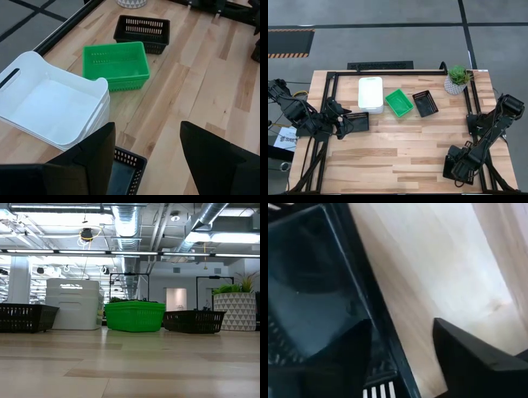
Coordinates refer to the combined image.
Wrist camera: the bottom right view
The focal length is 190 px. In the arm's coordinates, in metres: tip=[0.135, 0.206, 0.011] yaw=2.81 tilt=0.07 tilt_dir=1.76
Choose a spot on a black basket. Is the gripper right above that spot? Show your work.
Black basket: at (281, 293)
Going straight down, the gripper lands at: (398, 304)
Error right in the image ≈ -0.074 m
Error up in the image ≈ 0.014 m
Image right, in the arm's axes = (cos(yaw), sin(yaw)) = (cos(2.81), sin(2.81)) = (-0.946, 0.326)
Image up, in the arm's axes = (-sin(yaw), cos(yaw)) = (-0.326, -0.946)
Move = error right × image right + error up × image up = -0.074 × (-0.946, 0.326) + 0.014 × (-0.326, -0.946) = (0.065, -0.037) m
New position = tip + move = (0.135, 0.206) + (0.065, -0.037) = (0.200, 0.169) m
Distance to move = √(0.065² + (-0.037)²) = 0.075 m
Lined up (within 0.02 m)? 0.075 ≥ 0.02, so no
